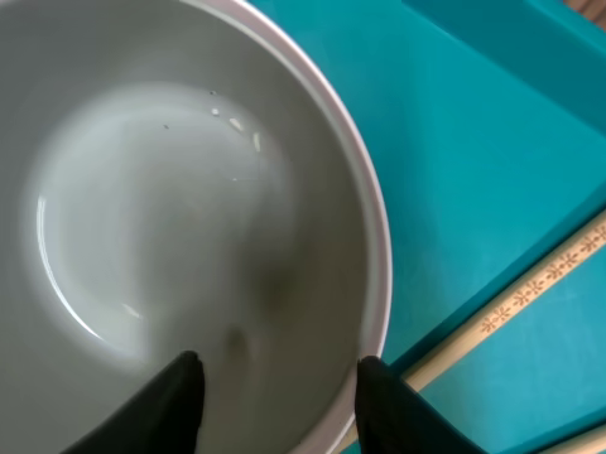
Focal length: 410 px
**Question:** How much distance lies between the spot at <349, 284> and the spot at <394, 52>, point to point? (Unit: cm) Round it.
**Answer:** about 7 cm

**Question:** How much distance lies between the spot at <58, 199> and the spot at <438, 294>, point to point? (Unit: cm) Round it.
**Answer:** about 13 cm

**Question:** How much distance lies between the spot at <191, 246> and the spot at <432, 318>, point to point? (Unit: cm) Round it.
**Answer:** about 9 cm

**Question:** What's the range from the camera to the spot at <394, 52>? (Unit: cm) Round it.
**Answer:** about 13 cm

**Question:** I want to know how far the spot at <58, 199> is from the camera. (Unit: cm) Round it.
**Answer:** about 13 cm

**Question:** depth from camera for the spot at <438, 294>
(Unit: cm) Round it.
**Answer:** about 14 cm

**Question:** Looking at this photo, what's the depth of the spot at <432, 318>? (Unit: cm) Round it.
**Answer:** about 14 cm

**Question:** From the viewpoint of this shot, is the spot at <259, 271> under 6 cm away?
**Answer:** no

